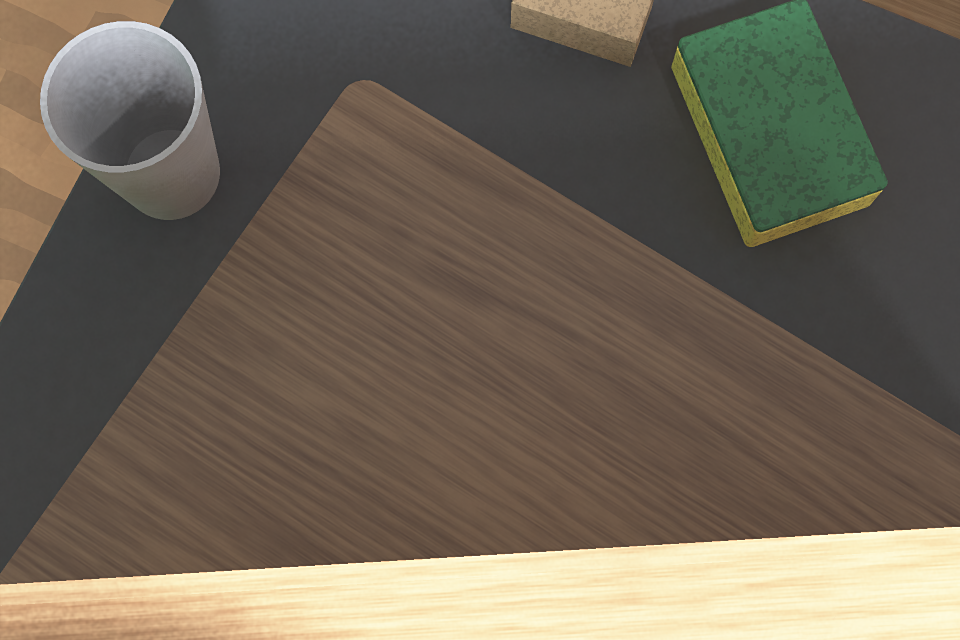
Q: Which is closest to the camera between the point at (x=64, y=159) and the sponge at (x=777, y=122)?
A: the sponge at (x=777, y=122)
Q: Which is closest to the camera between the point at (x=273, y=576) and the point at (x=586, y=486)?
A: the point at (x=273, y=576)
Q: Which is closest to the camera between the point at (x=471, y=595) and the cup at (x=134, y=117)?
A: the point at (x=471, y=595)
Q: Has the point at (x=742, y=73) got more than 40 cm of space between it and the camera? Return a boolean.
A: true
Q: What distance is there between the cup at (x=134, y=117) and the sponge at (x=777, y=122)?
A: about 31.7 cm
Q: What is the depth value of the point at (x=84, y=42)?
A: about 63.6 cm
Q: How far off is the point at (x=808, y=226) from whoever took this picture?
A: about 71.4 cm
